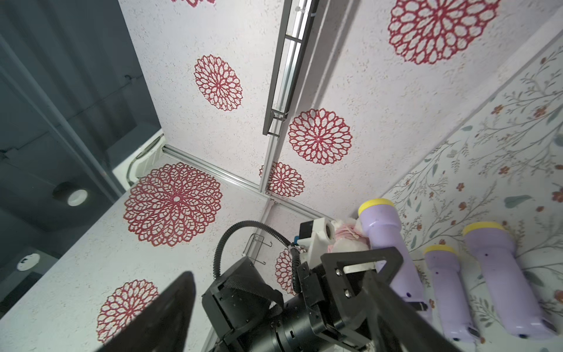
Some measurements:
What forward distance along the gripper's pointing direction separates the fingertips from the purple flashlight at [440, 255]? About 17cm.
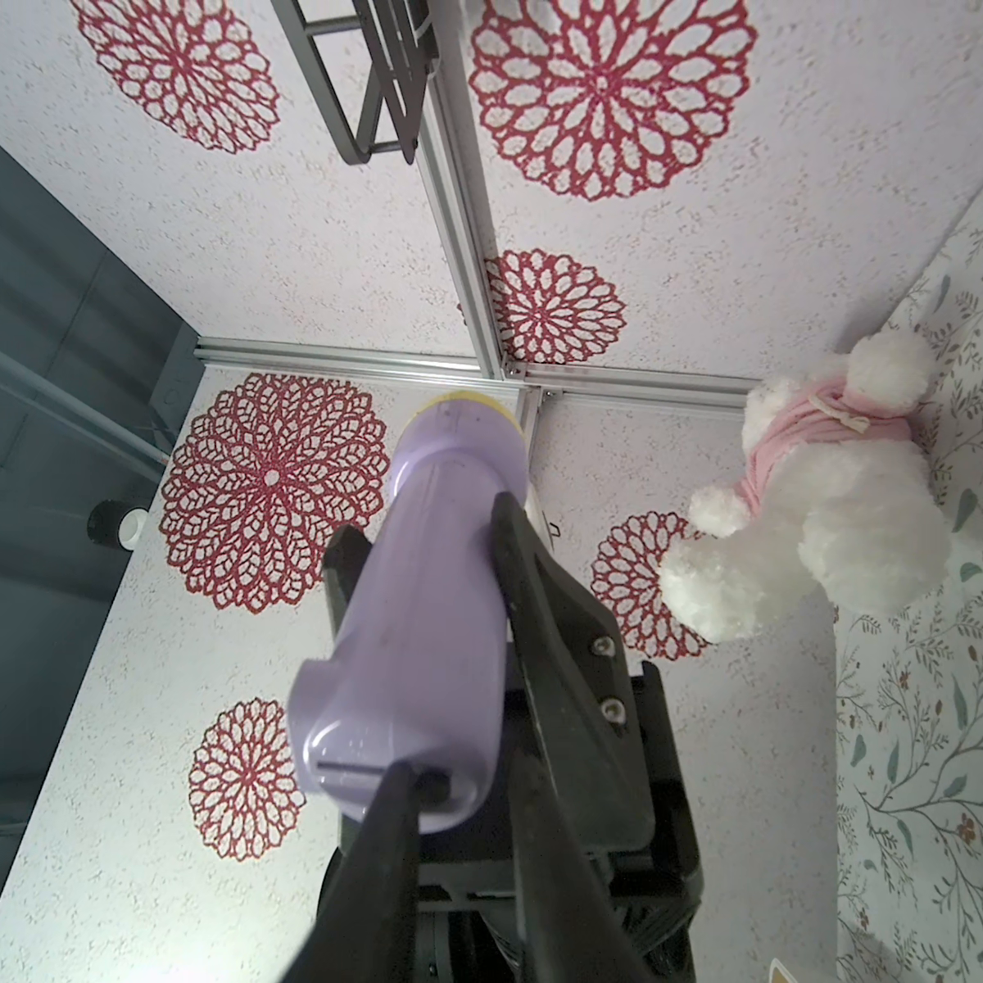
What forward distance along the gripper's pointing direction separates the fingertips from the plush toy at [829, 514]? About 23cm.
